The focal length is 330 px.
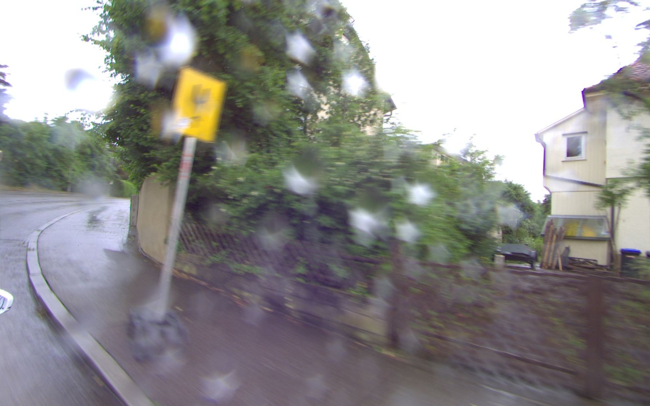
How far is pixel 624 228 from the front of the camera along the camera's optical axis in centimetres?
1254

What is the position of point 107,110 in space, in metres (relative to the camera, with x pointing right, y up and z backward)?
(-4.39, 1.96, -6.69)

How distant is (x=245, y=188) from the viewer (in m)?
5.98

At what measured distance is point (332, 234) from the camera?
17.3 feet

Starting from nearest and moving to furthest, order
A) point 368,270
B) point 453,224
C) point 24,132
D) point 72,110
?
1. point 368,270
2. point 453,224
3. point 72,110
4. point 24,132

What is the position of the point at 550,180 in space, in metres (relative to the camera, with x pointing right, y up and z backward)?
(10.27, 1.39, -15.27)

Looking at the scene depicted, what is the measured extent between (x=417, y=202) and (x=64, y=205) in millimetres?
23530

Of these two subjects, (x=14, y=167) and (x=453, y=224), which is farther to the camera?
(x=14, y=167)

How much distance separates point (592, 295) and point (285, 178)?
4134mm

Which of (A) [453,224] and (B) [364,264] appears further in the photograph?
(A) [453,224]

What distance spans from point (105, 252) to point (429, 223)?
6.79m

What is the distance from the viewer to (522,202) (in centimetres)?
3270

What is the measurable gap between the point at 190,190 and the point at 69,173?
4778 centimetres

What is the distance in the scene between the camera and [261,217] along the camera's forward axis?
19.3 feet

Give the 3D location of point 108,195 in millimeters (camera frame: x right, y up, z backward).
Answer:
(-46040, 3315, -70489)

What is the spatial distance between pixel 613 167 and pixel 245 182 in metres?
14.5

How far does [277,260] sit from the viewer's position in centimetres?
557

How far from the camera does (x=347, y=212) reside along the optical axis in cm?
500

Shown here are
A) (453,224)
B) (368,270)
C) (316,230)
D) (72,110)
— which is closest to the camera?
(368,270)

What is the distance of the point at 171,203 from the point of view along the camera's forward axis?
276 inches

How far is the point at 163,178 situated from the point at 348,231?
3664mm

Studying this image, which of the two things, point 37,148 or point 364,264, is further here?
point 37,148

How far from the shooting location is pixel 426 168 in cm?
517
